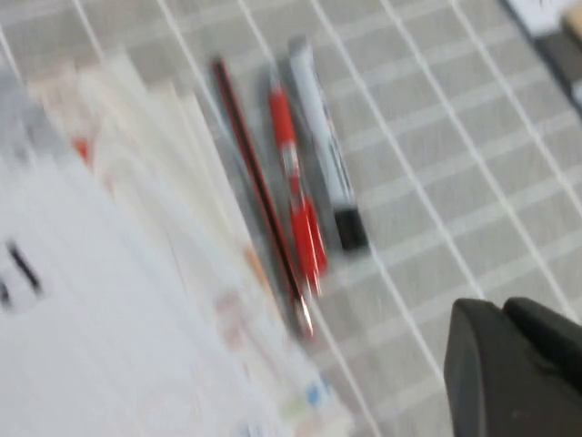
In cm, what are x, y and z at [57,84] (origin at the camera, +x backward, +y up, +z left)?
(-29.2, 7.4, 11.9)

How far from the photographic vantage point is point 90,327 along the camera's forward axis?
0.768ft

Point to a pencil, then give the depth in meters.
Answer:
(259, 187), 0.317 meters

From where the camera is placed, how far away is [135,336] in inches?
9.29

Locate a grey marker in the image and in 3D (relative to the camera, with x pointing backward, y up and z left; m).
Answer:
(323, 147), at (-0.339, 0.049, -0.023)

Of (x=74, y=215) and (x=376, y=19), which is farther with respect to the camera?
(x=376, y=19)

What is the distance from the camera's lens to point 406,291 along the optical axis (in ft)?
1.048

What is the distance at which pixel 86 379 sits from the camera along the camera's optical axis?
22.8 cm

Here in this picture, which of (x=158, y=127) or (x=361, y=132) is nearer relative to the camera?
(x=158, y=127)

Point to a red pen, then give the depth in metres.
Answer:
(296,187), 0.319 metres

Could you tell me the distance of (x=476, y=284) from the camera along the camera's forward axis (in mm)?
328

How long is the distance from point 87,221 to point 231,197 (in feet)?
0.295

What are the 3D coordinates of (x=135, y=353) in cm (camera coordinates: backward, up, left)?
(-23.4, -5.4, 6.3)

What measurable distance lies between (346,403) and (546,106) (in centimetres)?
23.9

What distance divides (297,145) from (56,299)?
167mm

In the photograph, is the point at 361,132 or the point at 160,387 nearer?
the point at 160,387

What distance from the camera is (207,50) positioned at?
347 mm

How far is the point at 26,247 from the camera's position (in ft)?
0.786

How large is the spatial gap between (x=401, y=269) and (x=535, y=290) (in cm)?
8.3

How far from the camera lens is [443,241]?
33.3cm
